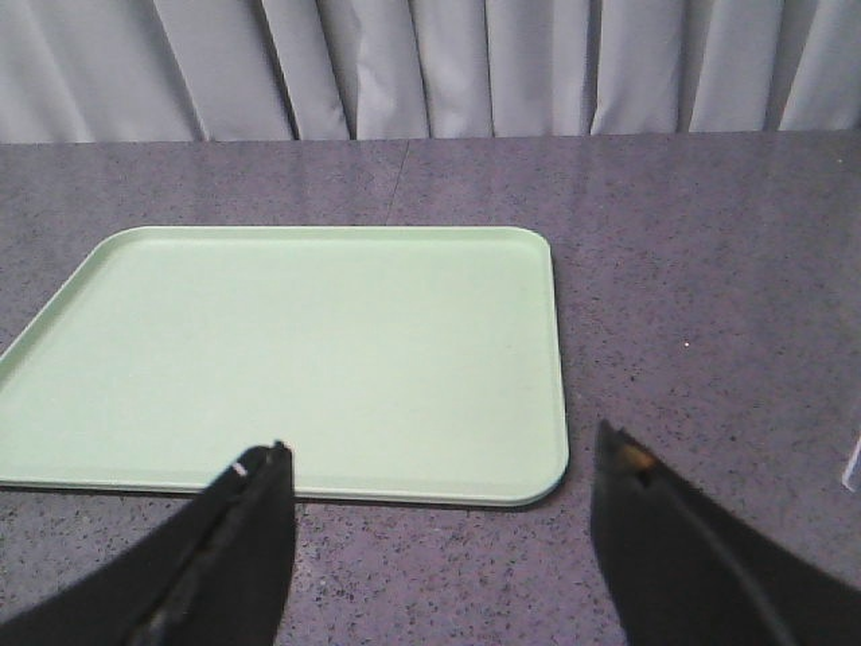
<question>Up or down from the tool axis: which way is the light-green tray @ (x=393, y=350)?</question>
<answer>down</answer>
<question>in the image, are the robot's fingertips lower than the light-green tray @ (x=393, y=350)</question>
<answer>yes</answer>
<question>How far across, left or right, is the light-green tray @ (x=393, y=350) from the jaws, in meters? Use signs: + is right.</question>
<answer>-0.027</answer>
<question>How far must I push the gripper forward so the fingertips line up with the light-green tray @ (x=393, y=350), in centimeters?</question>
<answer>31.0</answer>
